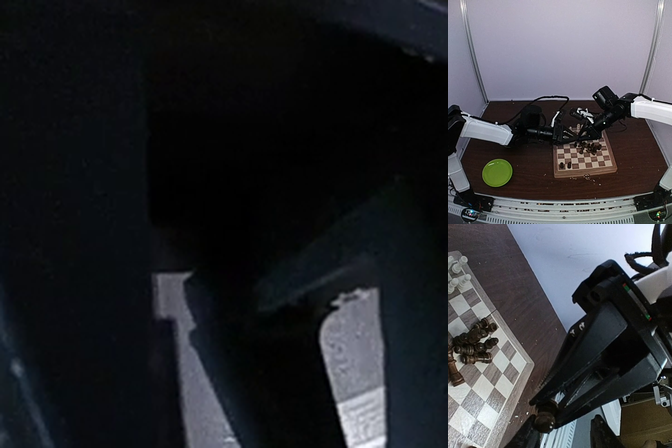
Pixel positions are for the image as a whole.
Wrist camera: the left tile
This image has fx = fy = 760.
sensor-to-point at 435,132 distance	8.6 centimeters
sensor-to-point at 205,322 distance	12.1 centimeters
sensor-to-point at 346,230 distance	9.5 centimeters
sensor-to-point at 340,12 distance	7.5 centimeters
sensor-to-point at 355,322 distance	29.3 centimeters
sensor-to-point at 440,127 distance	8.5 centimeters
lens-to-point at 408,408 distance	8.4 centimeters
